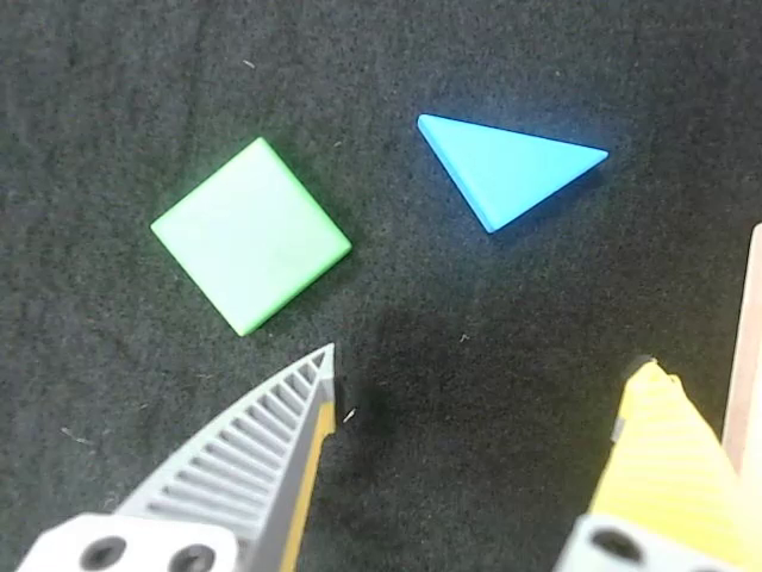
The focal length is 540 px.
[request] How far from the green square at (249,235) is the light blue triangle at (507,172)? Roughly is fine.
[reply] 7cm
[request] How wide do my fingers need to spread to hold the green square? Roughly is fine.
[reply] 3cm
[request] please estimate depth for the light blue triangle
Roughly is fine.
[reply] 13cm
